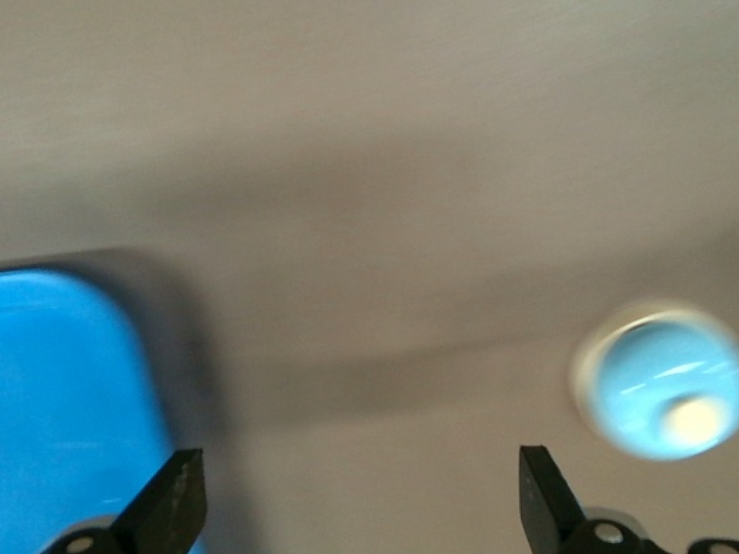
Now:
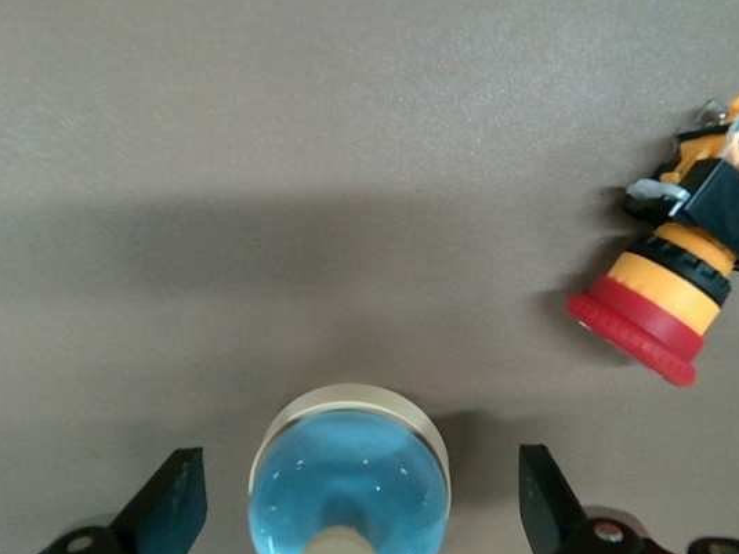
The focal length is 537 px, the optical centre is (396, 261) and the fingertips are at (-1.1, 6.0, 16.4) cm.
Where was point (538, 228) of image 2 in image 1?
out of view
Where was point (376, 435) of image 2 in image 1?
[695, 345]
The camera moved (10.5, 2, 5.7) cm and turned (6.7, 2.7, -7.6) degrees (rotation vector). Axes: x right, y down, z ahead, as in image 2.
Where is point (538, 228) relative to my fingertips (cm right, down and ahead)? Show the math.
Match in image 1: out of view, so can't triangulate
Depth ≈ 15.9 cm
Right of the camera = (x - centre x) · depth / focal length = (538 - 396) · 15.9 / 537 = 4.2 cm
Down from the camera = (y - centre y) · depth / focal length = (228 - 261) · 15.9 / 537 = -1.0 cm
Offset = (right, down, depth) - fingertips = (4.2, -1.0, 15.9) - (-1.1, 6.0, 16.4) = (5.3, -7.0, -0.5) cm
Between the fingers? no
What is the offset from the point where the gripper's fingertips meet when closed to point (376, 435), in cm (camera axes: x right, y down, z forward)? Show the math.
Match in image 1: (695, 345)
Lens distortion: small
Without the rotation = (695, 345) rotated by (-6.7, -2.7, 7.6) degrees = (653, 446)
Disparity in x = 653 - 376 = 277 px
Pixels from centre = 653 - 396 = 257 px
Depth = (focal length · move right - pixels from centre · move ahead) / disparity = (537 · 10.5 - 257 · 5.7) / 277 = (5638.5 - 1464.9) / 277 = 4173.6 / 277 = 15.1 cm
Right of the camera = (x - centre x) · depth / focal length = (376 - 396) · 15.1 / 537 = -0.6 cm
Down from the camera = (y - centre y) · depth / focal length = (435 - 261) · 15.1 / 537 = 4.9 cm
Offset = (right, down, depth) - fingertips = (-0.6, 4.9, 15.1) - (-1.1, 6.0, 16.4) = (0.5, -1.1, -1.3) cm
Between the fingers? maybe
